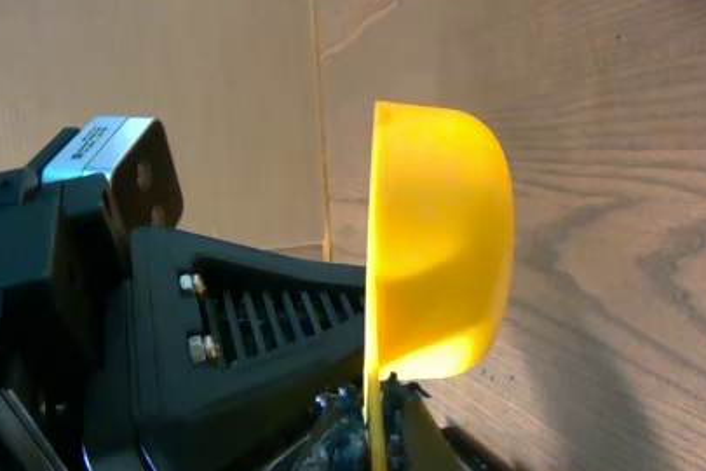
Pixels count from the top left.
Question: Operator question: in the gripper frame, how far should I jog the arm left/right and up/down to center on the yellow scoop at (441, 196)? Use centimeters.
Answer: 1.6 centimeters right, 3.5 centimeters up

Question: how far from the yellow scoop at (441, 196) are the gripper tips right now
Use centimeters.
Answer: around 4.6 centimeters

